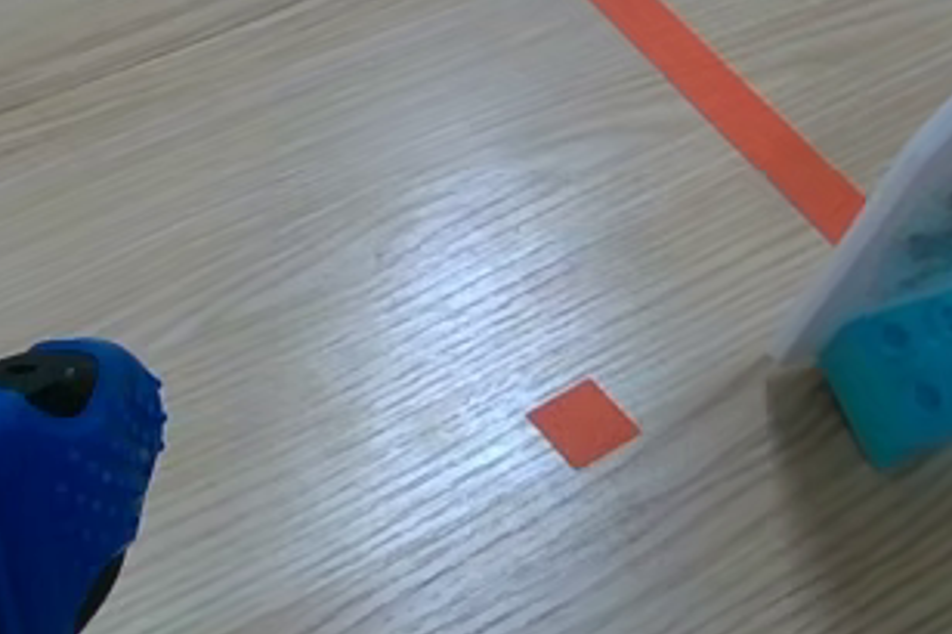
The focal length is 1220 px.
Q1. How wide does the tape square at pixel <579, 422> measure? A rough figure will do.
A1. ~2 centimeters

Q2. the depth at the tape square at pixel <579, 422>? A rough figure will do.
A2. ~28 centimeters

